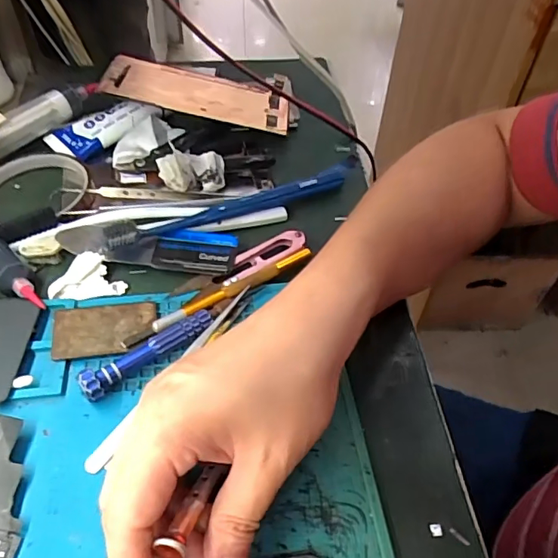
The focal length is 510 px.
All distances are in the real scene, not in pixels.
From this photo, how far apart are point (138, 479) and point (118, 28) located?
22.73 inches

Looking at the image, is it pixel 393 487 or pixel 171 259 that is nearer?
pixel 393 487

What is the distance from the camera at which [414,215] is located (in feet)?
0.94

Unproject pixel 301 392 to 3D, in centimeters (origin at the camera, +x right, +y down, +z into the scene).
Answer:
(0.9, 4.6, 20.1)

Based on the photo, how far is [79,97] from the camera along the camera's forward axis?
432 millimetres

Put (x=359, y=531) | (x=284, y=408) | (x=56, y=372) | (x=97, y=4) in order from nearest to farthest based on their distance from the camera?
(x=284, y=408)
(x=359, y=531)
(x=56, y=372)
(x=97, y=4)

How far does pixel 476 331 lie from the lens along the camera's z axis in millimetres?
1268

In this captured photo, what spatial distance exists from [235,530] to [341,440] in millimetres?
80

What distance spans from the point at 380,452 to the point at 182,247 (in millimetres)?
183

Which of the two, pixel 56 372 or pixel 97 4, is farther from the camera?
pixel 97 4

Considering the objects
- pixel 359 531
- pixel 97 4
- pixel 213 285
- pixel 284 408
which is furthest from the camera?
pixel 97 4

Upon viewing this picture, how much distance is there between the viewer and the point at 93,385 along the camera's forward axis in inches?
10.28

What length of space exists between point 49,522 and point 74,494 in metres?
0.01

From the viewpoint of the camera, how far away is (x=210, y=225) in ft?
1.17

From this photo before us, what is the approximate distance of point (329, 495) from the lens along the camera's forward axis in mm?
242

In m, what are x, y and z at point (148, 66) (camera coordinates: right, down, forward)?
(-0.117, -0.187, 0.456)

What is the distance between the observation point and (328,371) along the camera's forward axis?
209 millimetres

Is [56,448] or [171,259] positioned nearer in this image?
[56,448]

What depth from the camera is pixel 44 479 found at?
0.795ft

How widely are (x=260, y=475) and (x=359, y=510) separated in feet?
0.23

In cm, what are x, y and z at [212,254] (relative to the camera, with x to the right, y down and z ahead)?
(-4.5, -1.6, 34.0)

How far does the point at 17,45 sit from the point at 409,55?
31.76 inches

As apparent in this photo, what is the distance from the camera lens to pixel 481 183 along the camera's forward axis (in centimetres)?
31.5
